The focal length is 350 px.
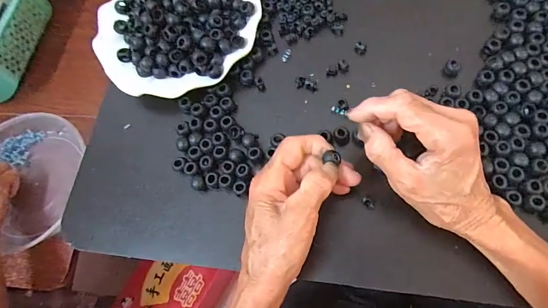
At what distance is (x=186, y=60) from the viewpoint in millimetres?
355

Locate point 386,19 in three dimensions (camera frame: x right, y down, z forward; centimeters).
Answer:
(12.3, -14.7, 36.3)

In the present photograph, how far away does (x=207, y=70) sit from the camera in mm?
345

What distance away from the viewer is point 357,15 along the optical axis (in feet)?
1.204

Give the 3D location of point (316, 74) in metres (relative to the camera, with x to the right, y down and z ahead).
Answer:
(0.045, -0.083, 0.355)

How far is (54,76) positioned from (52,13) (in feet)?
0.406

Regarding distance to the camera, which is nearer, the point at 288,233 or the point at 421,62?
the point at 288,233

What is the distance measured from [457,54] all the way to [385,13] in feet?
0.288

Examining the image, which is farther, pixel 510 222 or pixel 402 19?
pixel 402 19

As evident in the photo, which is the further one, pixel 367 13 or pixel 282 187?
pixel 367 13

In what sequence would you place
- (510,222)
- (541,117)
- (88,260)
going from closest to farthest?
(510,222) < (541,117) < (88,260)

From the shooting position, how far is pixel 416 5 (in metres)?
0.360

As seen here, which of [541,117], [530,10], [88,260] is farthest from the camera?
[88,260]

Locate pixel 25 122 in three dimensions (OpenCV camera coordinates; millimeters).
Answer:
(-424, -56, 630)

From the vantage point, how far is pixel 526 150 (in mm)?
286

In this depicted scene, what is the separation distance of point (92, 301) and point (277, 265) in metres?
0.809

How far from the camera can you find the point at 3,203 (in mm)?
571

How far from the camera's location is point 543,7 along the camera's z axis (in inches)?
12.72

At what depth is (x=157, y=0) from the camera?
0.368 metres

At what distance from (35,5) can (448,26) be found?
72.8cm

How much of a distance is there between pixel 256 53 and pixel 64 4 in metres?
0.580

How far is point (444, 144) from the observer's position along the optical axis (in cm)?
22.6

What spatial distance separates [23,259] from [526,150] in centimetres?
69.7
